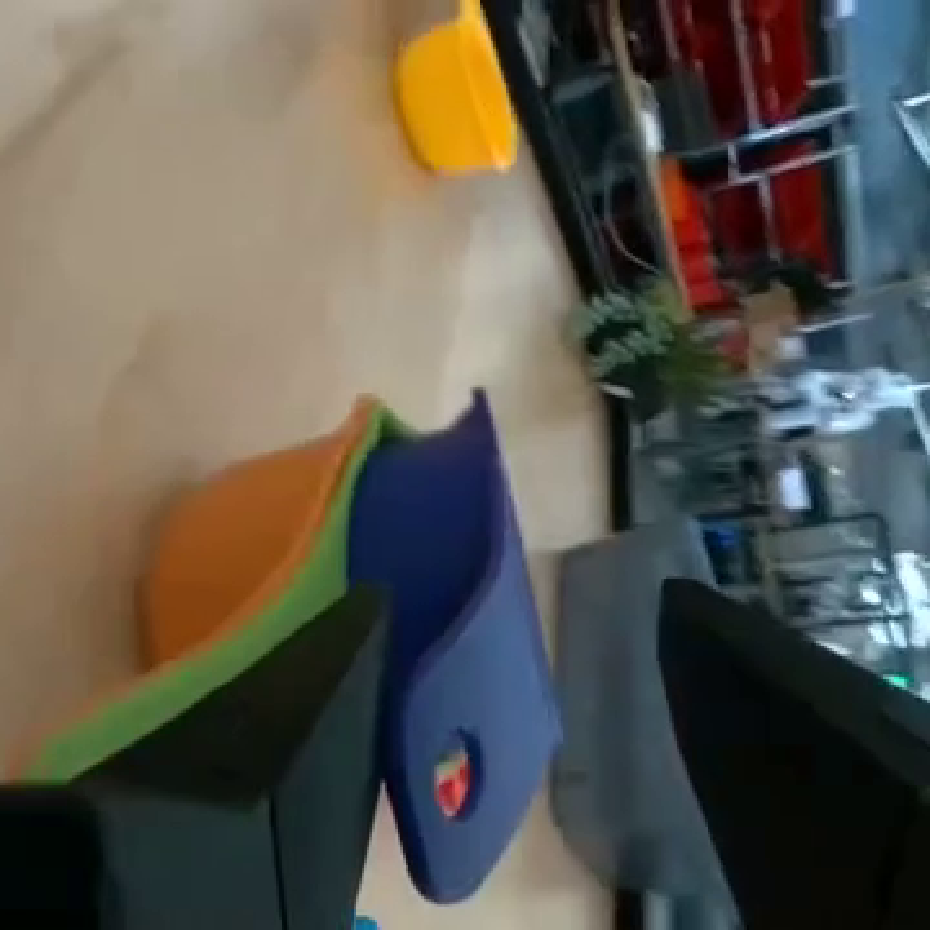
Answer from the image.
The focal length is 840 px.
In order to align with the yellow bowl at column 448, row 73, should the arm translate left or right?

Left.

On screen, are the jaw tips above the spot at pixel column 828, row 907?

Yes.

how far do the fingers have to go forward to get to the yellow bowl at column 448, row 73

Approx. 0.326 metres.

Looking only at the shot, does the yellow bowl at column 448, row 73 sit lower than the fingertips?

No.

